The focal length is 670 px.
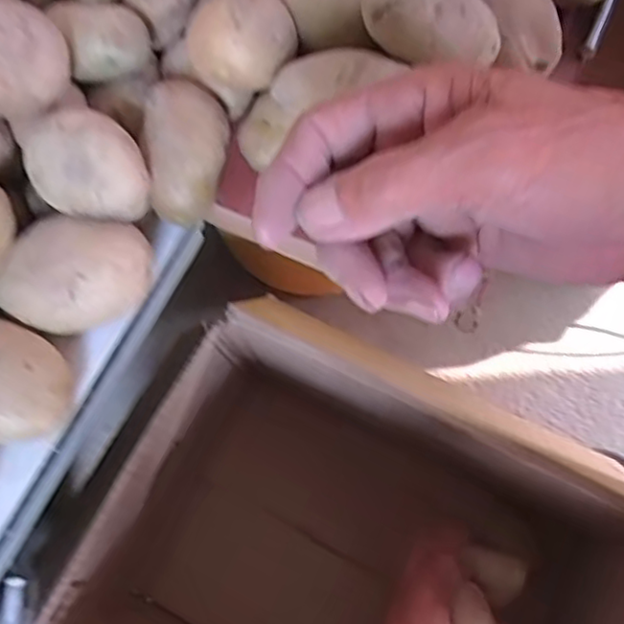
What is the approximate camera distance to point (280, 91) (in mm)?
351

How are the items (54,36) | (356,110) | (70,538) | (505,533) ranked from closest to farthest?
(356,110)
(54,36)
(505,533)
(70,538)

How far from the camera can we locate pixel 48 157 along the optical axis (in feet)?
1.16

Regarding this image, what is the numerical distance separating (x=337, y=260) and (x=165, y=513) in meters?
0.57

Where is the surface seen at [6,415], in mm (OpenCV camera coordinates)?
(-157, 52, 355)

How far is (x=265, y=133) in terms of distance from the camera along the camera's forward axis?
380 mm

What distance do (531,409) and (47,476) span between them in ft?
1.80

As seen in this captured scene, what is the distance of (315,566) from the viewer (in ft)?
2.36

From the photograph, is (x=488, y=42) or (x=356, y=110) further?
(x=488, y=42)

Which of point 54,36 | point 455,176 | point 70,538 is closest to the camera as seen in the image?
point 455,176

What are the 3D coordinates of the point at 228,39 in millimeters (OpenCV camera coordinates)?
(-45, -147, 349)

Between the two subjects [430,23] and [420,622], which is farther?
[420,622]

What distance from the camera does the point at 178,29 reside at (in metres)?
0.41

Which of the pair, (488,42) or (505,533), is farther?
(505,533)

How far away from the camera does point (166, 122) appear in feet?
1.23

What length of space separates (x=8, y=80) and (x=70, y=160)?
5.0cm

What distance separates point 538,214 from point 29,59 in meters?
0.28

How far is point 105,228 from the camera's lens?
37.9cm

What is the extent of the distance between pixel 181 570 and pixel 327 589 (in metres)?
0.15

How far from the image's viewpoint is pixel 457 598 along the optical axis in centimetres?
53.5

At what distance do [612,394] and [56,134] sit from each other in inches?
25.78

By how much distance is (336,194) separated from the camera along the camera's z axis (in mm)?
223

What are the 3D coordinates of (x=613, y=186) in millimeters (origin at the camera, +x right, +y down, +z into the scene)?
(93, -39, 200)
